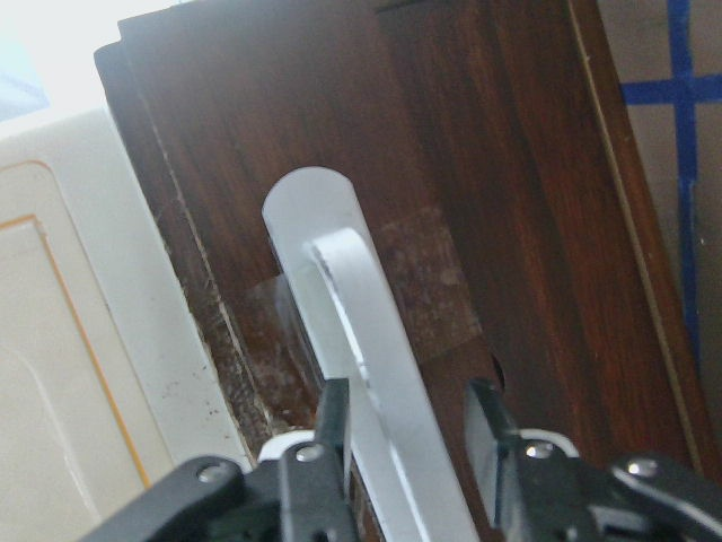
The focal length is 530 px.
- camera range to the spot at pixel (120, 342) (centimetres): 20.0
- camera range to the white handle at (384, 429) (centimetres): 15.3
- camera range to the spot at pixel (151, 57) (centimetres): 18.5
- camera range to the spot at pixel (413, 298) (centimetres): 20.4
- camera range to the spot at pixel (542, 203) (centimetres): 22.7
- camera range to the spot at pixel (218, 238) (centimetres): 19.6
